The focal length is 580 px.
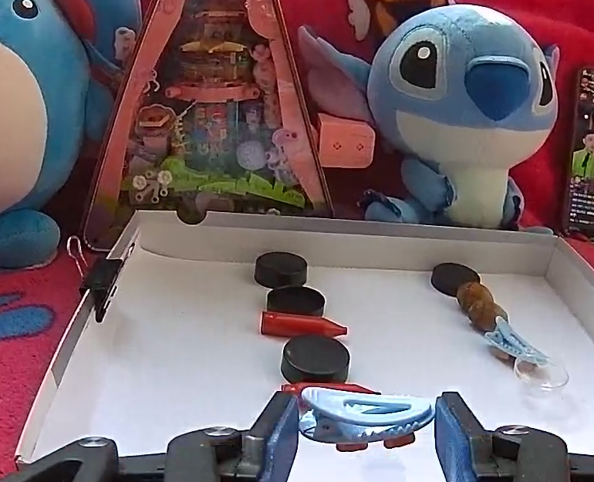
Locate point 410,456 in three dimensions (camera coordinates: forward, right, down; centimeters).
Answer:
(23.3, 4.7, 9.3)

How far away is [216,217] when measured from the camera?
376 mm

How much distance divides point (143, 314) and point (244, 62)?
0.568 feet

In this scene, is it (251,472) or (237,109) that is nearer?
(251,472)

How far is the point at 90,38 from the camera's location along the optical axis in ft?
1.17

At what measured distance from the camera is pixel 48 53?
1.078 feet

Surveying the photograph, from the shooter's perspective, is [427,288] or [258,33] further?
[427,288]

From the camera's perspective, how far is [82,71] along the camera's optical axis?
0.36m

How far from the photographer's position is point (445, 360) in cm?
30.0

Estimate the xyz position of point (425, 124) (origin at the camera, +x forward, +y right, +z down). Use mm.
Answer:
(377, 85, -79)

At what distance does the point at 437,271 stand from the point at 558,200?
7.72 inches

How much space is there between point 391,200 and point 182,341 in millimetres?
176

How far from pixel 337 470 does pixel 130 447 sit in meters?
0.09

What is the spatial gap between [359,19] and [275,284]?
0.776 ft

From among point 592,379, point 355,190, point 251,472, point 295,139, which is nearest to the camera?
point 251,472

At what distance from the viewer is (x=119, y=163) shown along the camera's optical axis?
0.37 metres

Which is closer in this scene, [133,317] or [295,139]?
[133,317]

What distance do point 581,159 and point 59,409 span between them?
469 millimetres

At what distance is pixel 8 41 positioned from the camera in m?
0.31

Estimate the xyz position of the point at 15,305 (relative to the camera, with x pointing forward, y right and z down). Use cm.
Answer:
(31.2, -16.8, 3.6)

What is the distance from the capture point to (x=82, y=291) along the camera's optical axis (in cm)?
27.3

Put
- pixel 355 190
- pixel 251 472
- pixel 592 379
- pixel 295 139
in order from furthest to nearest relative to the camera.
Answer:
pixel 355 190 → pixel 295 139 → pixel 592 379 → pixel 251 472

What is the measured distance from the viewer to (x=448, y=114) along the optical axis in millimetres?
368
